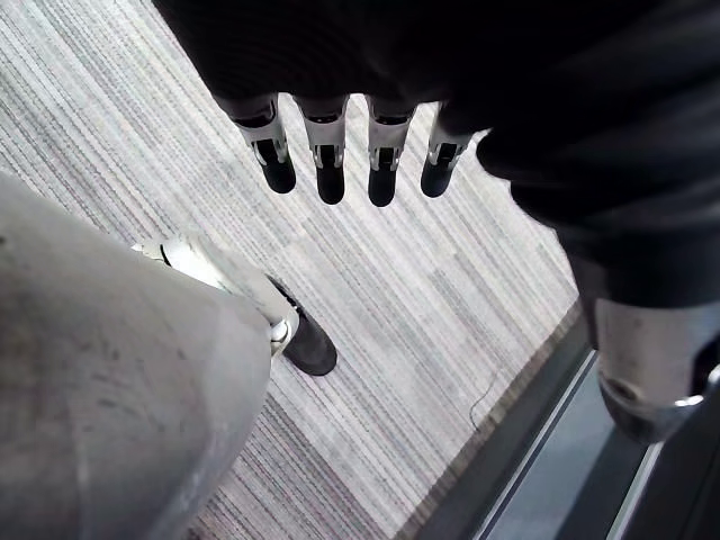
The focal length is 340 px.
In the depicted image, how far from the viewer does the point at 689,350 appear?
7.3 cm

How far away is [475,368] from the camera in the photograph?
61.9 cm

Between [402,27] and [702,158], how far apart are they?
0.050m

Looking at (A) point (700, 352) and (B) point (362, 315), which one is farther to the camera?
(B) point (362, 315)

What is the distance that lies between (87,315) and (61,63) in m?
0.619

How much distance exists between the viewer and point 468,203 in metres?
0.689

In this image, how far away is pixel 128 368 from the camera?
0.071 meters

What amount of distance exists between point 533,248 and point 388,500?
1.827 feet

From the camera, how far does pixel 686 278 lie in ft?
0.206

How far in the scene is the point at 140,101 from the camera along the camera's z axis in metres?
0.491

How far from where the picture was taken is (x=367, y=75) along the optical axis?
7.4 cm

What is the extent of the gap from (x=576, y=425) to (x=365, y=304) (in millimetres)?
371

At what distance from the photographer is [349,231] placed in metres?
0.579

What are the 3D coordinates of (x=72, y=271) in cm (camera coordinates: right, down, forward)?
(-6.0, -0.2, 7.0)

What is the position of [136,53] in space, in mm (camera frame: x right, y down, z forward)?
(-340, -331, 500)

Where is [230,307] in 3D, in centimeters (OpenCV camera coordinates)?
(-6.2, 1.2, 15.2)

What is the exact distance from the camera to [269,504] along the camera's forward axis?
1.494 feet

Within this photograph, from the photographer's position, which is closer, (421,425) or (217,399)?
(217,399)

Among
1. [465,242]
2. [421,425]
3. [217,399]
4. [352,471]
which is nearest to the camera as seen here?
[217,399]

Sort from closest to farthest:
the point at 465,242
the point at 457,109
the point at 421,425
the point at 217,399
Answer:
the point at 457,109 → the point at 217,399 → the point at 421,425 → the point at 465,242

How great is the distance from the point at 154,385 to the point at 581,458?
2.024 ft

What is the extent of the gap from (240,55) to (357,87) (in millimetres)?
25

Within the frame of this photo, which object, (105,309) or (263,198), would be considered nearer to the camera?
(105,309)
